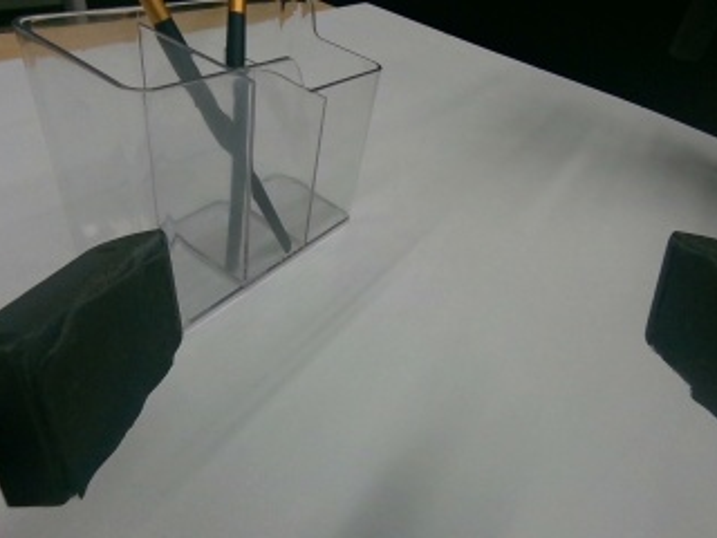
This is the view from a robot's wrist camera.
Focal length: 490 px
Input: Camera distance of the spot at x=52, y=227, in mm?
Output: about 233 millimetres
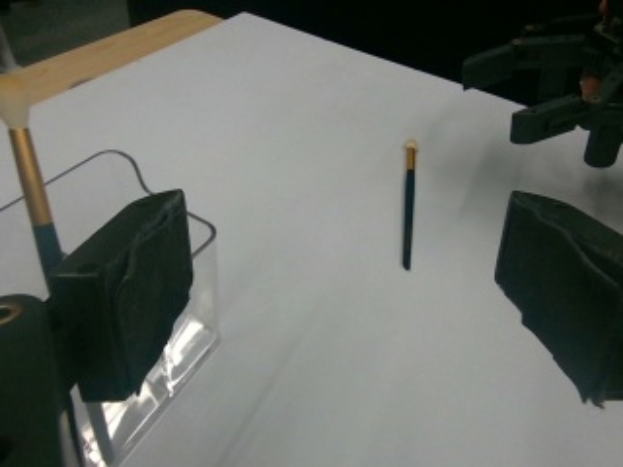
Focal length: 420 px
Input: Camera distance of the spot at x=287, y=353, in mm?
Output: about 240 millimetres
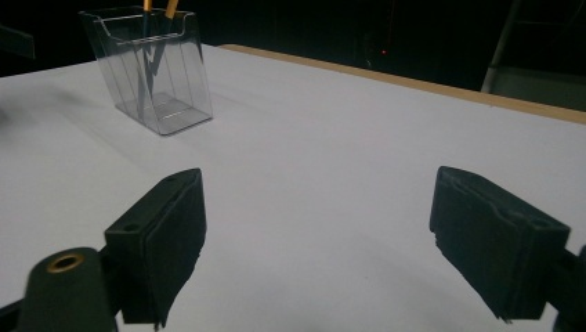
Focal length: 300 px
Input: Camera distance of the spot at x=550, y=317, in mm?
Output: about 121 millimetres
